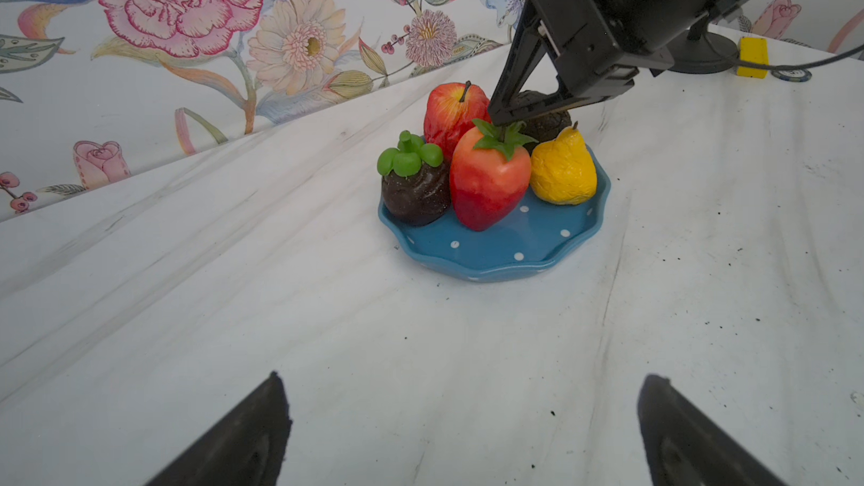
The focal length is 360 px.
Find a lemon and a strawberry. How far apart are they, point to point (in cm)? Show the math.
Lemon: at (562, 168), depth ~ 27.1 cm
Strawberry: at (488, 181), depth ~ 25.3 cm
Difference in the image plane ~ 5.7 cm
Depth difference = 27.1 - 25.3 = 1.8 cm
Straight-line distance = sqrt(difference in the image plane**2 + depth difference**2) = sqrt(5.7**2 + 1.8**2) = 6.0 cm
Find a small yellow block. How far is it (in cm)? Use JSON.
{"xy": [752, 57], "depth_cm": 45.4}
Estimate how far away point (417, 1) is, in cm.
52.8
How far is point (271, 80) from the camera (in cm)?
47.6
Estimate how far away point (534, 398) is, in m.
0.21
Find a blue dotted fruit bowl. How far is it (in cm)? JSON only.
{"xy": [505, 265], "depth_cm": 24.8}
